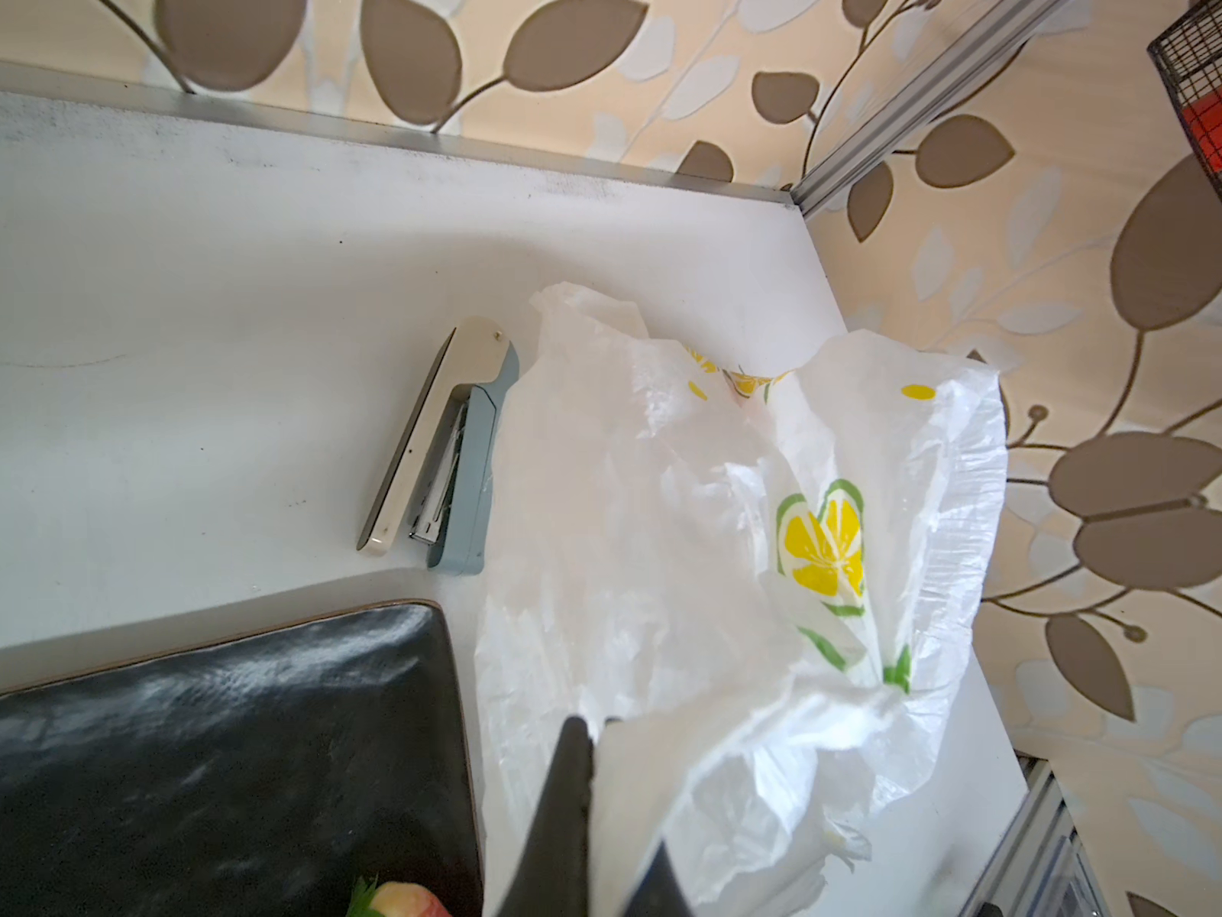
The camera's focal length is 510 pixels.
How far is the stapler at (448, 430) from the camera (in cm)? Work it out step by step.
Physical span ≈ 13.3 cm
Edge pixels: (423, 541), (475, 316)
Span in pixels = √((475 - 423)² + (541 - 316)²) = 231 px
Depth = focal length × physical span / span in pixels = 510 × 13.3 / 231 = 29.4 cm
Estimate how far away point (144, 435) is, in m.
0.255
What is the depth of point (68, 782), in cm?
20.0
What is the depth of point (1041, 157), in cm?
52.6
